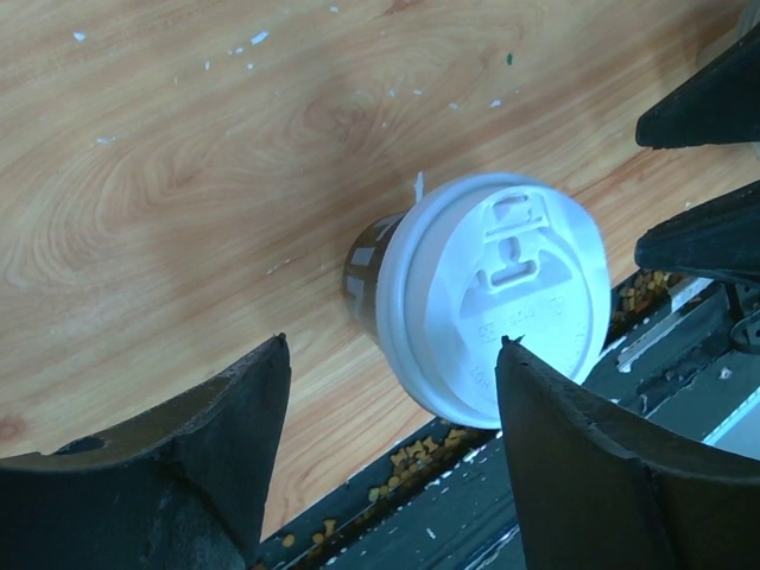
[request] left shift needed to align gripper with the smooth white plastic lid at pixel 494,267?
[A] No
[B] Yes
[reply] A
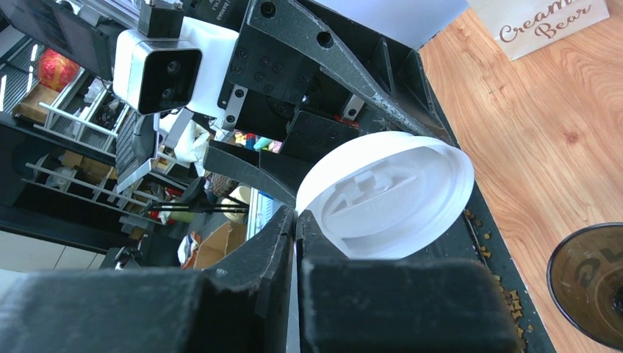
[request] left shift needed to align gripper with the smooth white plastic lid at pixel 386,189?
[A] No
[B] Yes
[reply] A
